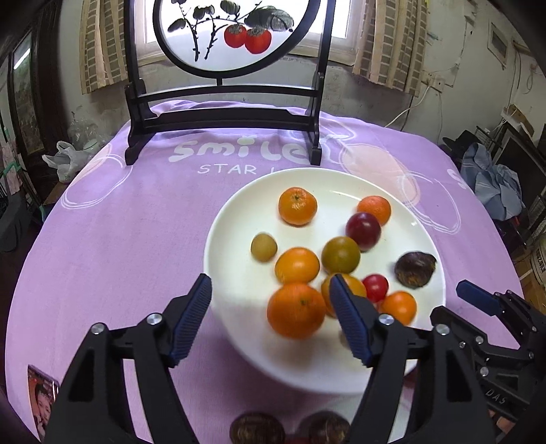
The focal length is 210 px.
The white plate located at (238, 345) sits 12.6 cm from the camera.
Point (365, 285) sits 17.0 cm from the camera.
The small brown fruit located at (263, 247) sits 19.3 cm from the camera.
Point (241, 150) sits 33.6 cm from the camera.
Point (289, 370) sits 12.5 cm from the camera.
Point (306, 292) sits 14.7 cm from the camera.
